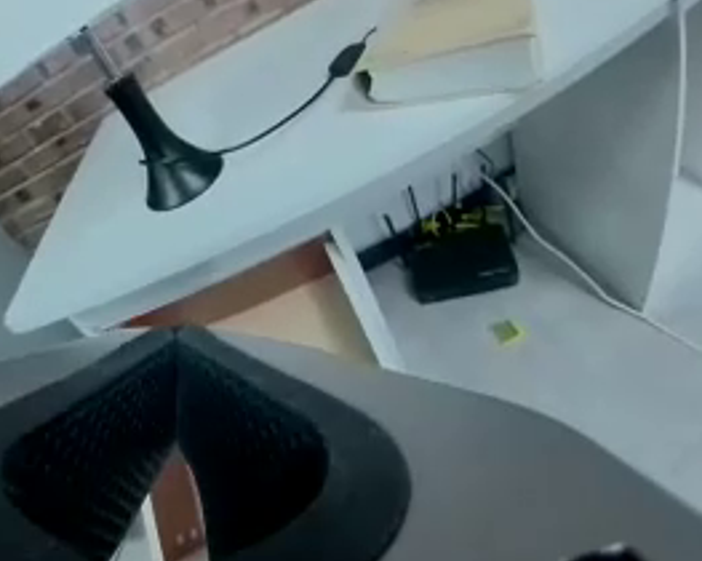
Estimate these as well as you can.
- the spot at pixel (457,9) z distance from camera (inches): 13.5
- nearer to lens (the spot at pixel (121,225) / the drawer @ (278,300)): spot at pixel (121,225)
- range to the spot at pixel (484,174) (inches): 41.6
- depth to the spot at pixel (503,447) (inches): 3.0
- d(the drawer @ (278,300), the spot at pixel (121,225)) (inches): 9.4
- depth order the spot at pixel (145,247) vs the spot at pixel (260,452) - farther: spot at pixel (145,247)
